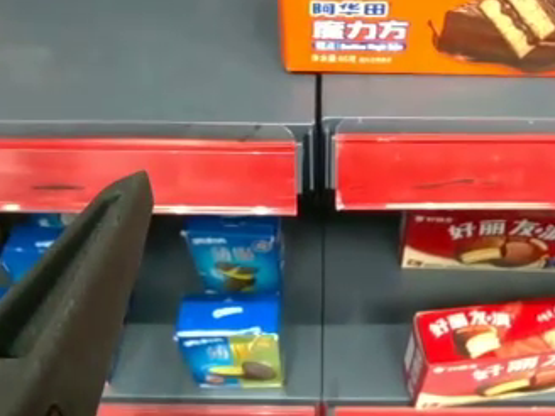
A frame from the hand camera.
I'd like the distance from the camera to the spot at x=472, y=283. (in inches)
~26.7 in
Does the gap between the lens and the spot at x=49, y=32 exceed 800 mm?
no
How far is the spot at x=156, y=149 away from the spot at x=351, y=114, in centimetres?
~9.9 cm
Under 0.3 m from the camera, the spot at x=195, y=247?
no
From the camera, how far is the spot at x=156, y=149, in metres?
~0.284 m
